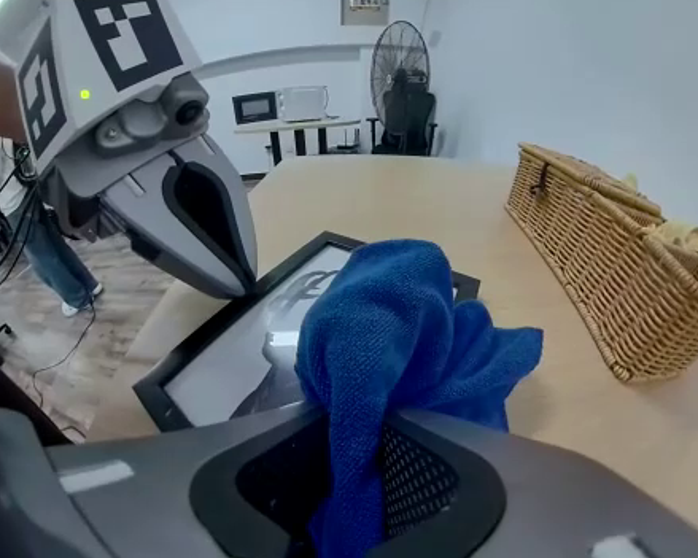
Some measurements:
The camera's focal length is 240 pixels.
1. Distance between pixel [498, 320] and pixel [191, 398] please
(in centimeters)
Around 20.5 centimeters.
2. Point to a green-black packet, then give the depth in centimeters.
I don't see the green-black packet anywhere in the frame.
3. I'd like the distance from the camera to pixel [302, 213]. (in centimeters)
That's 29.9 centimeters.
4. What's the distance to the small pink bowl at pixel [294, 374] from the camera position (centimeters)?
I'd need a view that shows the small pink bowl, and this one doesn't.
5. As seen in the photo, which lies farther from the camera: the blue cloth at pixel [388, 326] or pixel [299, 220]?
Pixel [299, 220].
